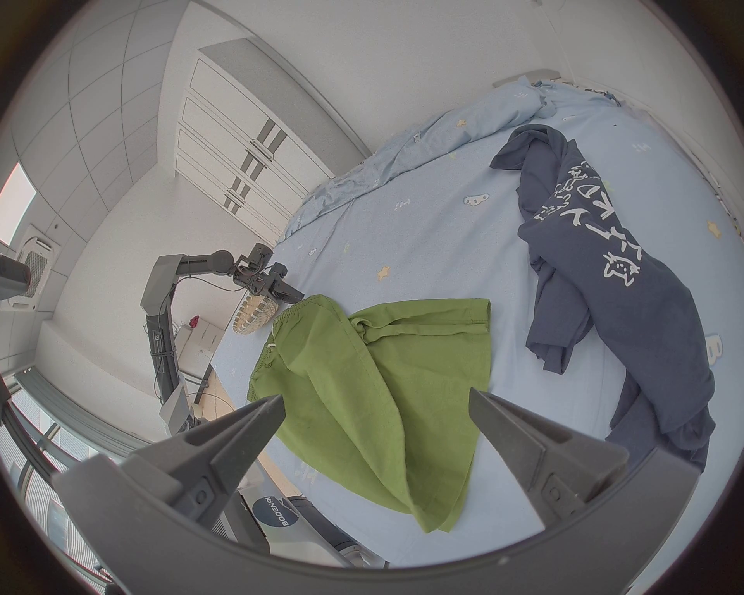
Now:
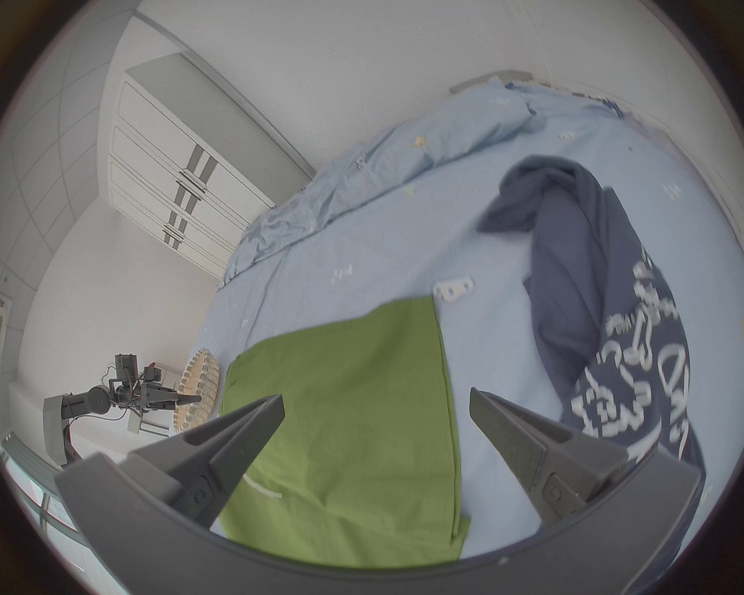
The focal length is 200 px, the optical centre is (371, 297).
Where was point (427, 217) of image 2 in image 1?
[463, 168]
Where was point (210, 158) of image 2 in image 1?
[281, 131]
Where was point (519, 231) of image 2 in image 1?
[516, 169]
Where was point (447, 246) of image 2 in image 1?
[474, 180]
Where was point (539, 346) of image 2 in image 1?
[523, 214]
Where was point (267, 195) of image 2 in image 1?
[329, 168]
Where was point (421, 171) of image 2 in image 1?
[462, 144]
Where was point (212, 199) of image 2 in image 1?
[277, 168]
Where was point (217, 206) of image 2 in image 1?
[281, 174]
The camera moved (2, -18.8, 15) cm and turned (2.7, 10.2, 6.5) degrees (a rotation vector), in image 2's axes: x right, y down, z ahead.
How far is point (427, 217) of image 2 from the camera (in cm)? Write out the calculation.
Match in image 1: (463, 168)
Lens distortion: too large to triangulate
Estimated depth ≈ 32.2 cm
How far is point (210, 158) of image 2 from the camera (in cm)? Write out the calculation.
Match in image 1: (281, 131)
Lens distortion: too large to triangulate
Estimated depth ≈ 83.3 cm
